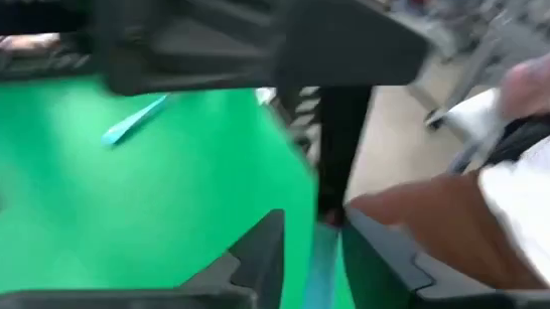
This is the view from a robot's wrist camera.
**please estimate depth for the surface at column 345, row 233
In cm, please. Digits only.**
9.9

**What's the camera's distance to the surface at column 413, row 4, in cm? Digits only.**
304.7

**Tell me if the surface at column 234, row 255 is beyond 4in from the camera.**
no

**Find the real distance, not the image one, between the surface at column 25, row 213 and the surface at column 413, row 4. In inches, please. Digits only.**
136.0

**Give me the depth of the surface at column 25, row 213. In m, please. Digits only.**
0.331

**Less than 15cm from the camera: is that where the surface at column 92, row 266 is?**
no

